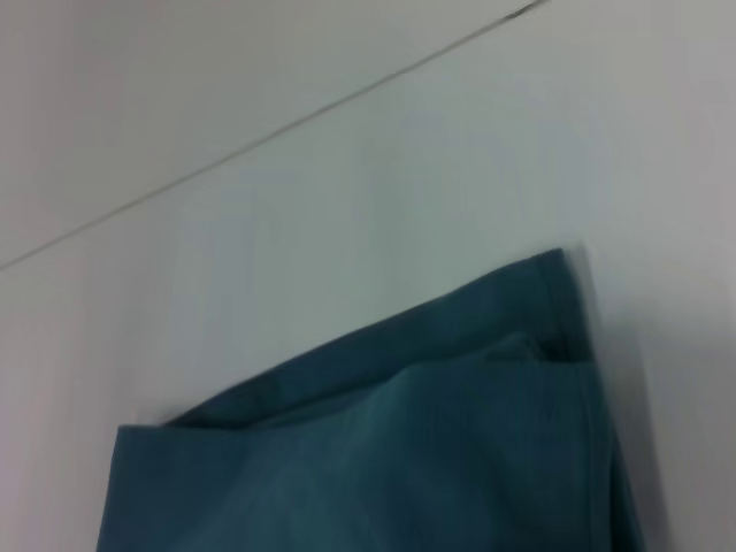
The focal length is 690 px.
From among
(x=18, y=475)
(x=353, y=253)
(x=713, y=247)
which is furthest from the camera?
(x=18, y=475)

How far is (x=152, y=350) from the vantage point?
0.404 meters

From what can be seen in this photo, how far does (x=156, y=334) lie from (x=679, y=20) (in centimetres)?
30.8

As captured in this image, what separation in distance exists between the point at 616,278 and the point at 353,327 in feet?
0.383

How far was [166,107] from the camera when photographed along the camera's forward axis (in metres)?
0.472

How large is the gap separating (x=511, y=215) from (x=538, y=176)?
19mm

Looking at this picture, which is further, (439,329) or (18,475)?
(18,475)

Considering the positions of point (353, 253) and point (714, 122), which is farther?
point (353, 253)

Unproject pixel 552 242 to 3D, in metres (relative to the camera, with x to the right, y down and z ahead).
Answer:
(0.067, -0.014, 0.265)

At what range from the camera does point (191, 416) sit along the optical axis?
1.149ft

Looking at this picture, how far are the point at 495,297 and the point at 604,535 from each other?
0.092 meters

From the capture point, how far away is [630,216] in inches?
9.80

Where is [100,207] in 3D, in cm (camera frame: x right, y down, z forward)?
(-19.0, -4.9, 48.8)

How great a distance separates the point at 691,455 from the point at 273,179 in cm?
25.0

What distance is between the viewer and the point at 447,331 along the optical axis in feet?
0.894

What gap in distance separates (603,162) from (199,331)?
0.229m

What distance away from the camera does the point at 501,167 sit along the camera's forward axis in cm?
28.9

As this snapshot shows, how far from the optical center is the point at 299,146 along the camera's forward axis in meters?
0.375

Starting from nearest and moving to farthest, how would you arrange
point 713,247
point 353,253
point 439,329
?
point 713,247, point 439,329, point 353,253

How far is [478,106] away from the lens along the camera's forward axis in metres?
0.306

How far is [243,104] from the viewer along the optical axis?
16.48 inches

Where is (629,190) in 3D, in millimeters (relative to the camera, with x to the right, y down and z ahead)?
(92, -32, 252)
